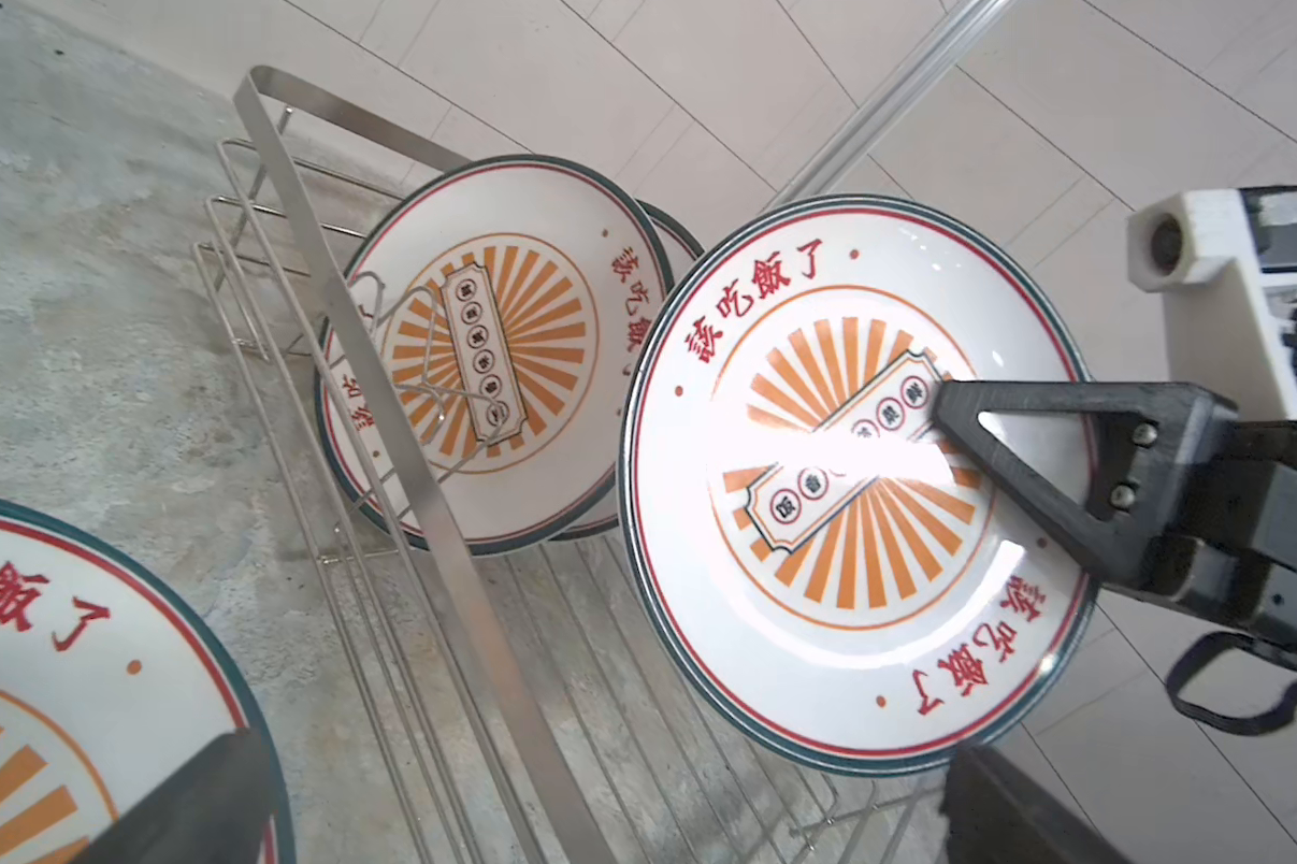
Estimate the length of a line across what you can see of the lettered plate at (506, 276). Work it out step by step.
Actual size ≈ 17.0 cm
Edges: (461, 169), (606, 490)
Size in the image = √((606 - 461)² + (490 - 169)²) = 352 px
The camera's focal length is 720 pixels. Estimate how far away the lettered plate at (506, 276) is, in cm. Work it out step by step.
Depth = focal length · actual size / size in the image = 720 · 17.0 / 352 = 34.8 cm
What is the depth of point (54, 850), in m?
0.177
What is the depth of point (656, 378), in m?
0.247
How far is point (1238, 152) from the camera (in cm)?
67.9
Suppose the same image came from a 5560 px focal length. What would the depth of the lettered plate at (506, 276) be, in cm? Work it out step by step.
Depth = focal length · actual size / size in the image = 5560 · 17.0 / 352 = 268.5 cm
